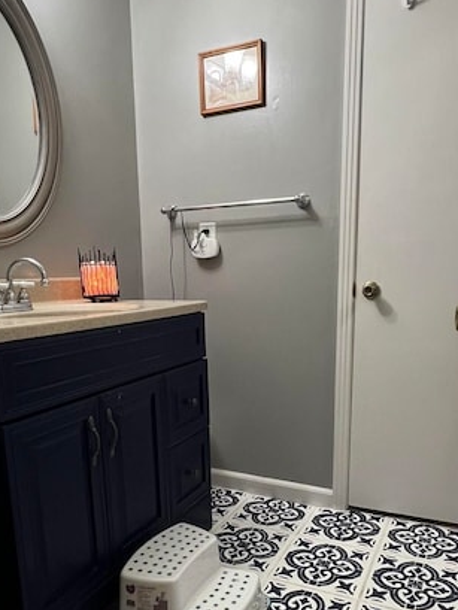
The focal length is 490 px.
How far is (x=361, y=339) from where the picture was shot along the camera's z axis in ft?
6.09

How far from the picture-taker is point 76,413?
1.20 meters

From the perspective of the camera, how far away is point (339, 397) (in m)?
1.89

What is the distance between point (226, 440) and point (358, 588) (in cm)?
88

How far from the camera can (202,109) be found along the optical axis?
82.0 inches

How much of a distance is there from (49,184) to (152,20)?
0.85 metres

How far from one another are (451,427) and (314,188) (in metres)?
1.02

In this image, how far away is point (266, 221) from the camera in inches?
78.8

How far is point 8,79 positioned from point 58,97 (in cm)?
21

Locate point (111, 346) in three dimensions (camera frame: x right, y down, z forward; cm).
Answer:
(-31, 13, 132)

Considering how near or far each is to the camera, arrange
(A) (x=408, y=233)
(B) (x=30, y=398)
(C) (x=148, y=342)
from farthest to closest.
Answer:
1. (A) (x=408, y=233)
2. (C) (x=148, y=342)
3. (B) (x=30, y=398)

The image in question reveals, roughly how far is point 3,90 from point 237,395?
135 cm

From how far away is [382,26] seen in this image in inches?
70.9

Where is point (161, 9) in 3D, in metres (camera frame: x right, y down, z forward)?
(-0.26, -1.13, 2.15)

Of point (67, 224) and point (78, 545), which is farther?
point (67, 224)

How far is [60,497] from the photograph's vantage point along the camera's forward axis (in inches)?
44.7

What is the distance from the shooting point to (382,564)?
1521 mm

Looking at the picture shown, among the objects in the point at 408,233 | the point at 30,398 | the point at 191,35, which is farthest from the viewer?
the point at 191,35

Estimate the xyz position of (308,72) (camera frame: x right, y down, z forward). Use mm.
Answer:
(290, -810, 1918)

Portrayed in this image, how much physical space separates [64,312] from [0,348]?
0.46 metres

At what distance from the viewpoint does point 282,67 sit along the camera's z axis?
6.43ft

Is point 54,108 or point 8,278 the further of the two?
point 54,108

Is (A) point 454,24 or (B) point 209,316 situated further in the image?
(B) point 209,316
